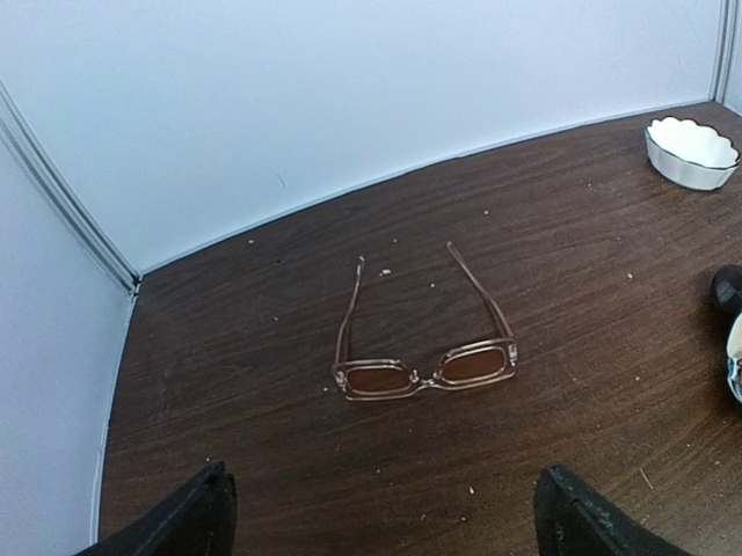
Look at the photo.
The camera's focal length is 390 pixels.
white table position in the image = Not in this picture.
